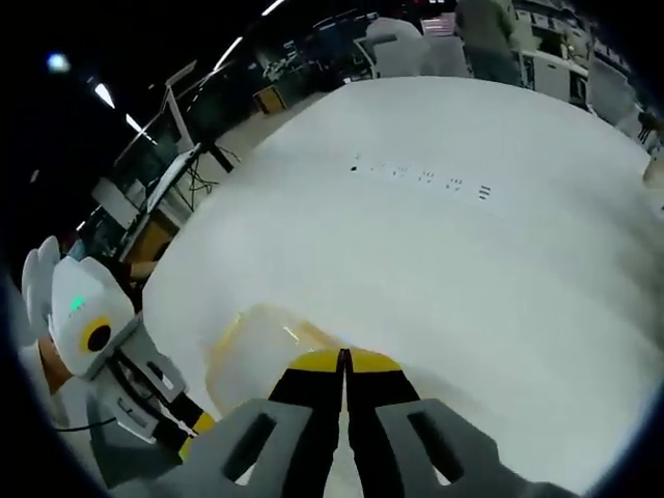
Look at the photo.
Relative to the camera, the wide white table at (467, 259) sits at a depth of 7.8 inches.
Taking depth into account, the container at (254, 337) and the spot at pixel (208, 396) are 5.0 inches apart.
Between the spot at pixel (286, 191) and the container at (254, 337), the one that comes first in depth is the container at (254, 337).
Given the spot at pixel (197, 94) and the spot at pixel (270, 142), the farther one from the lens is the spot at pixel (197, 94).
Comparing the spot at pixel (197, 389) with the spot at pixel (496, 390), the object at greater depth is the spot at pixel (197, 389).
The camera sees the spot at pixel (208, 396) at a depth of 8.6 inches.
